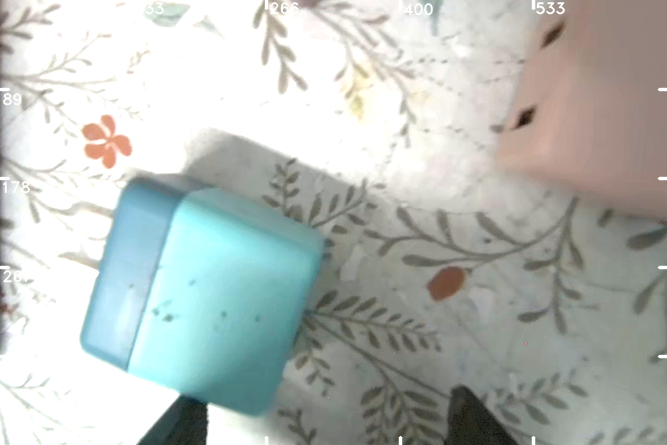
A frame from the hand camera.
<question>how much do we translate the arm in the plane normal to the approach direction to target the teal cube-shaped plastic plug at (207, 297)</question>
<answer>Left: 2.8 cm, then up: 3.3 cm.</answer>
